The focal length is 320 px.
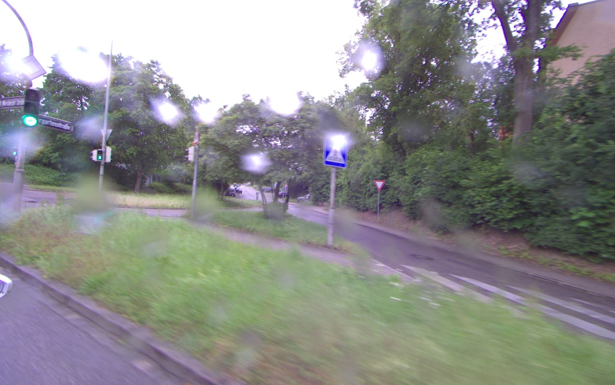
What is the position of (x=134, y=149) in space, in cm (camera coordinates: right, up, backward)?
(-1741, 498, -3153)

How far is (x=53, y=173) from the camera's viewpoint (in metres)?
30.6

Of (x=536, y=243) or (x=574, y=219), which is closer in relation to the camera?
(x=574, y=219)

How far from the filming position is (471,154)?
19699 millimetres

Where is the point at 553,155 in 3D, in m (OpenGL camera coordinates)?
(8.54, 1.53, -11.01)

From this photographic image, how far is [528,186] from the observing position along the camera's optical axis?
11468mm

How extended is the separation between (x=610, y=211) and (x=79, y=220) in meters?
13.5

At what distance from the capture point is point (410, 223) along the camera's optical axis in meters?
19.6

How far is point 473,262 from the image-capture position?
11026 millimetres

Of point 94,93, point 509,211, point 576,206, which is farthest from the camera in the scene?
point 94,93

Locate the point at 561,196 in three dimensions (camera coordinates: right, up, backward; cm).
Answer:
(829, 15, -1038)

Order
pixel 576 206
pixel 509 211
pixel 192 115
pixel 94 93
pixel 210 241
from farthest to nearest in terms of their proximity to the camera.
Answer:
pixel 192 115
pixel 94 93
pixel 509 211
pixel 576 206
pixel 210 241

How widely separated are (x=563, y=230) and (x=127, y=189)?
4050cm

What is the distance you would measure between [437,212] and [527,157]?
4.88m

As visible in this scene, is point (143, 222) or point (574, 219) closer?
point (143, 222)

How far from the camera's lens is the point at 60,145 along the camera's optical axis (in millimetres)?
30920

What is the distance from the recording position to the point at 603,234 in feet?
30.9

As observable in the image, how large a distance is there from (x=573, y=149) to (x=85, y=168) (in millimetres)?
40780

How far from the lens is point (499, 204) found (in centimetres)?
1268

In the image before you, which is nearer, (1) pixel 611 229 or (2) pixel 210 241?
(2) pixel 210 241

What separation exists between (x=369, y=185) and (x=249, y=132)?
1381cm

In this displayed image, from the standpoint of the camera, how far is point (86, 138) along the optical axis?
3135 centimetres

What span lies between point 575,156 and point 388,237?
8.30 meters
